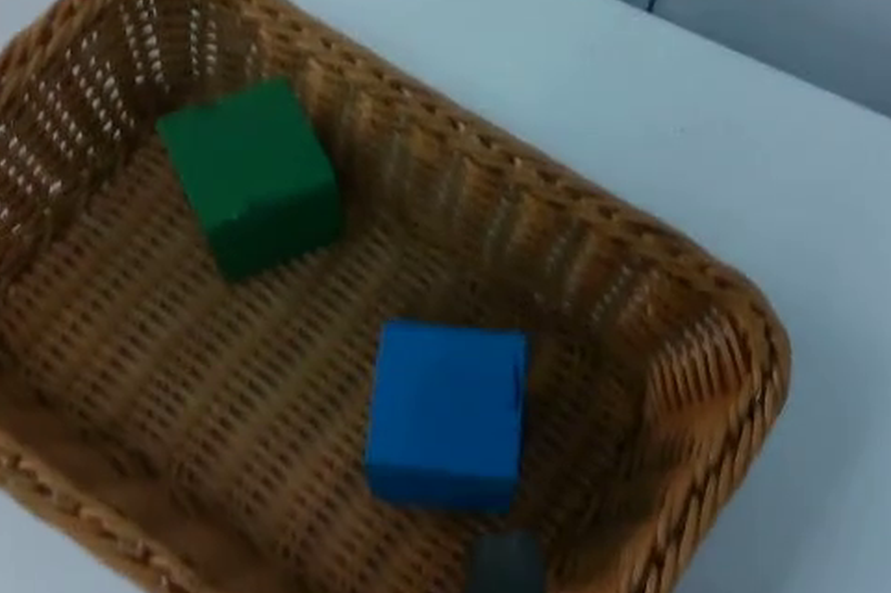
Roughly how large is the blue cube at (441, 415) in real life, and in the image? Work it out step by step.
True size: about 4.8 cm
Edges: (372, 409), (521, 424)
Size in the image = sqrt((521 - 372)^2 + (424 - 409)^2) = 150 px
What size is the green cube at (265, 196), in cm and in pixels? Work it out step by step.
True size: about 6.4 cm
Edges: (223, 99), (292, 257)
Size in the image = sqrt((292 - 223)^2 + (257 - 99)^2) = 172 px
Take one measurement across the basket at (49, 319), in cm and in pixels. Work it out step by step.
True size: about 19.4 cm
Edges: (147, 589), (443, 98)
Size in the image = sqrt((443 - 147)^2 + (589 - 98)^2) = 573 px
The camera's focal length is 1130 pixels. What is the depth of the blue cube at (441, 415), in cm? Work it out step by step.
Depth = focal length * true size / size in the image = 1130 * 4.8 / 150 = 36.2 cm
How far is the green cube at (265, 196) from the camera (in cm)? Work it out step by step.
Depth = focal length * true size / size in the image = 1130 * 6.4 / 172 = 42.0 cm
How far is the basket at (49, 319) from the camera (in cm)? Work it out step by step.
Depth = focal length * true size / size in the image = 1130 * 19.4 / 573 = 38.3 cm
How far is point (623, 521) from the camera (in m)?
0.379
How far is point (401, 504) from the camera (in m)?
0.401
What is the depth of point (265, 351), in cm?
42.4
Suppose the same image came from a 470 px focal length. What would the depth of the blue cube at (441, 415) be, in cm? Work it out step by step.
Depth = focal length * true size / size in the image = 470 * 4.8 / 150 = 15.0 cm
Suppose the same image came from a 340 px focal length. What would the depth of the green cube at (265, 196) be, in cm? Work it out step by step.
Depth = focal length * true size / size in the image = 340 * 6.4 / 172 = 12.7 cm
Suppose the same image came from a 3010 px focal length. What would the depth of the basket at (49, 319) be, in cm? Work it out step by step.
Depth = focal length * true size / size in the image = 3010 * 19.4 / 573 = 101.9 cm
